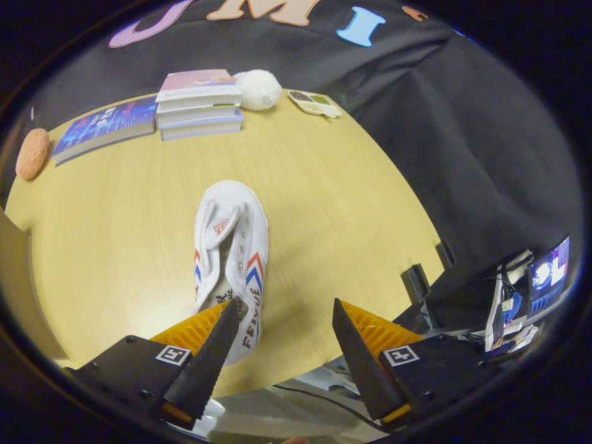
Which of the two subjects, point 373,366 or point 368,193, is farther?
point 368,193

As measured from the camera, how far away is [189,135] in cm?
32.6

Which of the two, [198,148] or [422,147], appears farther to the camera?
[422,147]

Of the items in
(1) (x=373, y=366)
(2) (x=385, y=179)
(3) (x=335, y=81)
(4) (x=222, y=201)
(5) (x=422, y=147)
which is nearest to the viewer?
(1) (x=373, y=366)

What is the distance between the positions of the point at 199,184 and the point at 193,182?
1.1 centimetres

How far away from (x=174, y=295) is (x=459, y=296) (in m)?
1.276

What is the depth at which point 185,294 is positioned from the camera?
205 millimetres

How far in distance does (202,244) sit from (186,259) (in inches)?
2.71

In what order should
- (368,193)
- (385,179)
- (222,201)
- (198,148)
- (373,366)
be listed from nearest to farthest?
(373,366) < (222,201) < (198,148) < (368,193) < (385,179)

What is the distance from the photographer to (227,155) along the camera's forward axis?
33.6 centimetres

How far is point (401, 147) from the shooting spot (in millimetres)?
853

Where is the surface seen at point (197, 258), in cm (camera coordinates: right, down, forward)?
(-10.5, 4.3, 19.3)

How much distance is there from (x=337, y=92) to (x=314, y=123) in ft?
1.388

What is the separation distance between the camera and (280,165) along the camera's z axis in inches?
14.35

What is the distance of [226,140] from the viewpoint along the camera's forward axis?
35.5cm

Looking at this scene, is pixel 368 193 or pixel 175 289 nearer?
pixel 175 289

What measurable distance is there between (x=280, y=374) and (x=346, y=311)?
176mm

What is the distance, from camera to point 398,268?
1.112 ft

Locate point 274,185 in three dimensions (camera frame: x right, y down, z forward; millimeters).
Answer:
(-37, -70, 334)

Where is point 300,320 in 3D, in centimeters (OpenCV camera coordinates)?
(0.6, 14.8, 23.6)

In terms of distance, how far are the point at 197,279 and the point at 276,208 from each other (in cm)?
17.4

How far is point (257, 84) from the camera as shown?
34.6 cm

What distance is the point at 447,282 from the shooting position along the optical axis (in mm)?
840
